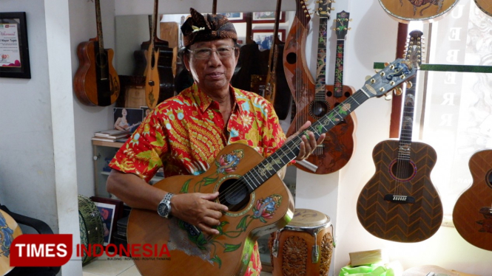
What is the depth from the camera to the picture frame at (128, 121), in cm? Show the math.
Edges: (113, 117), (144, 117)
Actual span across the line of sight ~ 28.5 cm
Apparent span = 144 - 113 = 31 px
Focal length ~ 420 px
Distance = focal length * actual span / apparent span = 420 * 28.5 / 31 = 386.1 cm
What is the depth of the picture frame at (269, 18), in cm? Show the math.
Edges: (252, 17), (285, 16)
Actual span across the line of sight ~ 24.7 cm
Apparent span = sqrt((285 - 252)**2 + (17 - 16)**2) = 33 px
Distance = focal length * actual span / apparent span = 420 * 24.7 / 33 = 314.4 cm
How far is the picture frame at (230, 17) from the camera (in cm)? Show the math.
Edges: (217, 13), (245, 13)
Actual span across the line of sight ~ 21.5 cm
Apparent span = 245 - 217 = 28 px
Distance = focal length * actual span / apparent span = 420 * 21.5 / 28 = 322.5 cm
